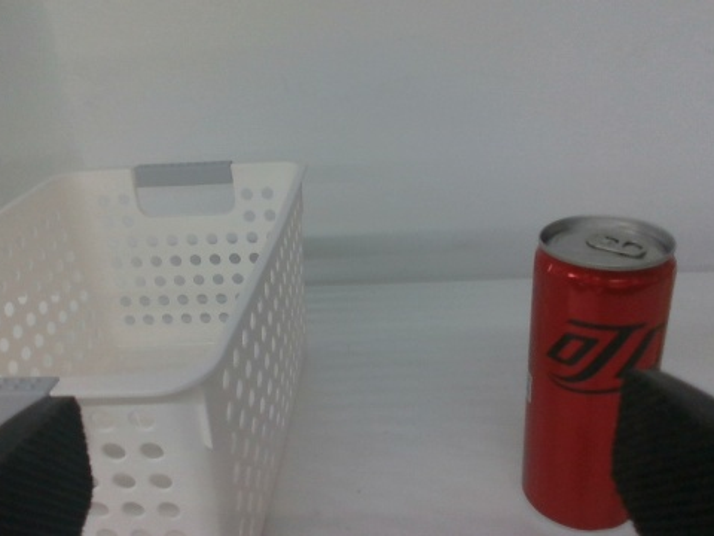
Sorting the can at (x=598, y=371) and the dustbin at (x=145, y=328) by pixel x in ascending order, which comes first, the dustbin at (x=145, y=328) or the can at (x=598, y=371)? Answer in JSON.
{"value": "the dustbin"}
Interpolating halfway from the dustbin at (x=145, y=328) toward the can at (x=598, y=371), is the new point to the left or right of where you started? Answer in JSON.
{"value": "right"}
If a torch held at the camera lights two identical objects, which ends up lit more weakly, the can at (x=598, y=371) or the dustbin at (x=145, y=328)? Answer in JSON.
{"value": "the dustbin"}
